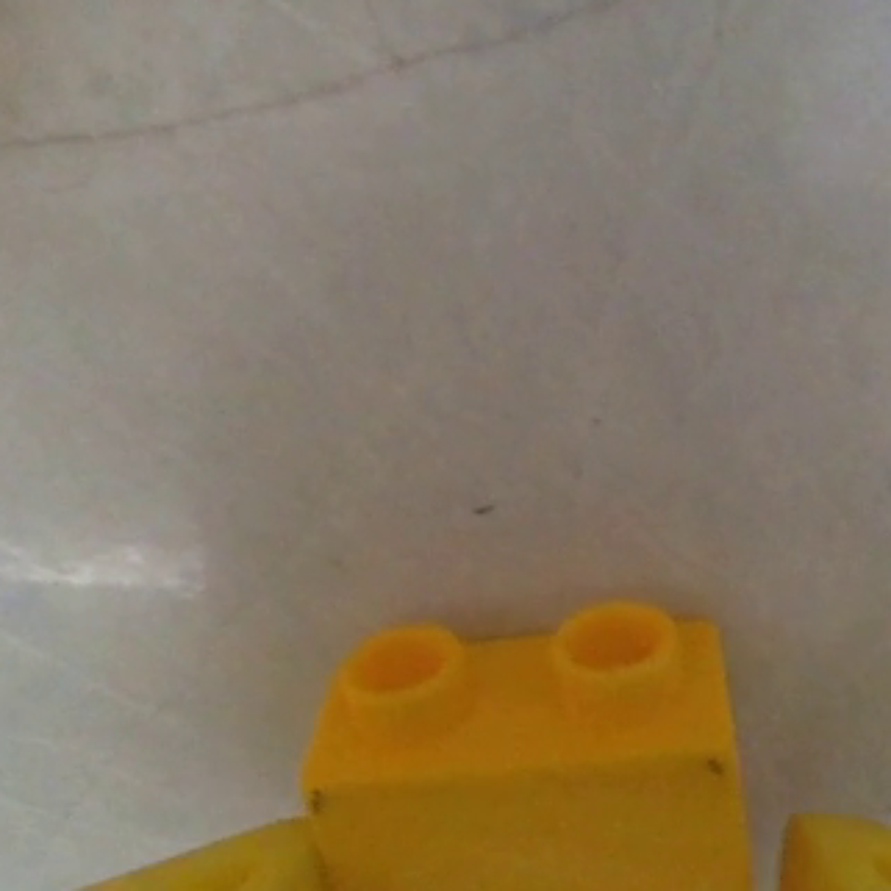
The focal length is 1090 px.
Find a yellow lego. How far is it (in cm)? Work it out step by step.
Position in the image: (523, 803)
Edge pixels: (332, 885), (745, 835)
Span in the image = sqrt((745 - 332)^2 + (885 - 835)^2) = 416 px
Real span ≈ 3.1 cm
Distance from the camera = focal length * real span / span in the image = 1090 * 3.1 / 416 = 8.1 cm
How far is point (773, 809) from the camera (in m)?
0.097
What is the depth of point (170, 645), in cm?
9.2
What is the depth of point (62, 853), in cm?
10.4
